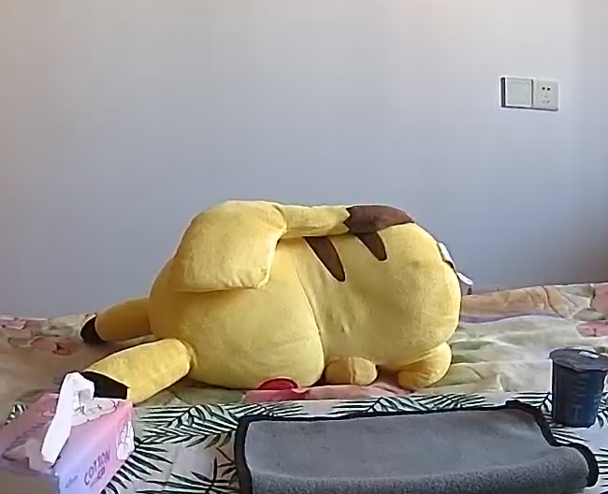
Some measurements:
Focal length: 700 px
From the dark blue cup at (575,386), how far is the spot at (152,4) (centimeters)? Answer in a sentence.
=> Taking depth into account, the dark blue cup at (575,386) and the spot at (152,4) are 145.0 centimeters apart.
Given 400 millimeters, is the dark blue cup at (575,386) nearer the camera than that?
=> No
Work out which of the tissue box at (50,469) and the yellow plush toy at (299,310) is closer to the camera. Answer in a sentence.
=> Of the tissue box at (50,469) and the yellow plush toy at (299,310), the camera is closer to the tissue box.
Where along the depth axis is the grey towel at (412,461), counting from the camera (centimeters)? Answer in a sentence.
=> The camera is separated from the grey towel at (412,461) by 54.5 centimeters.
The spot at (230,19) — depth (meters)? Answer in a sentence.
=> Relative to the camera, the spot at (230,19) sits at a depth of 1.708 meters.
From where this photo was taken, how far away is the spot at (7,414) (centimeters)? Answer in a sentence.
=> The spot at (7,414) has a depth from the camera of 70.2 centimeters.
